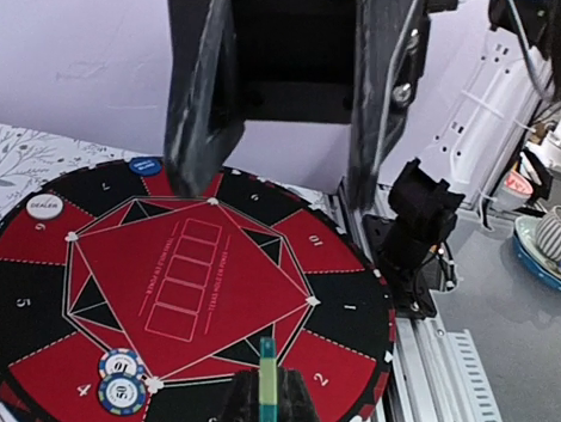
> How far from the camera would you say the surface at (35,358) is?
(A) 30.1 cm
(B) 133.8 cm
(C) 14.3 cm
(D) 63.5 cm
A
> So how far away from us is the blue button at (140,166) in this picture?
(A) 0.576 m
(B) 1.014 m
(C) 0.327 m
A
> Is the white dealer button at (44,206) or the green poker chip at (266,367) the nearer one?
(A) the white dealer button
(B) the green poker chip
B
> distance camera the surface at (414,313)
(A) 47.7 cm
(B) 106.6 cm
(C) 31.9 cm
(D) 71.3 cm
A
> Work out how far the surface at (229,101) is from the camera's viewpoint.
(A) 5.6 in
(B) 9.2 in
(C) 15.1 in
A
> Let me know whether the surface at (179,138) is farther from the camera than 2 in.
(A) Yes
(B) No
A
